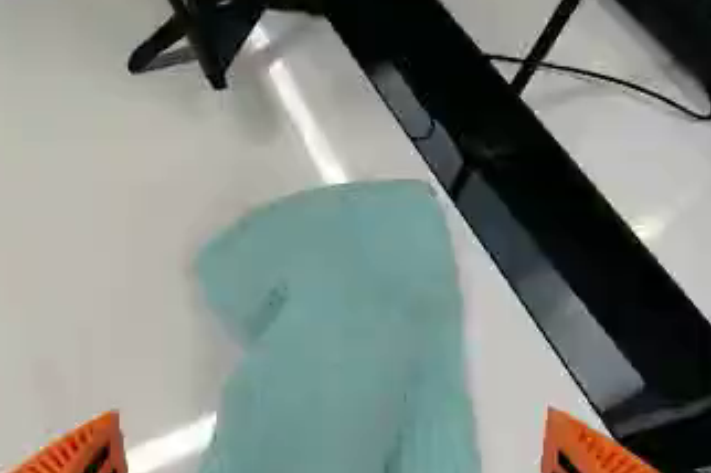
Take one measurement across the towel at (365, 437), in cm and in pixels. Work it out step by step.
Real size ~ 13.3 cm
Edge pixels: (215, 437), (473, 437)
Apparent size = 473 - 215 = 258 px
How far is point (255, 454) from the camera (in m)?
0.256
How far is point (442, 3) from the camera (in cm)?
41.3
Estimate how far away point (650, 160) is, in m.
0.361
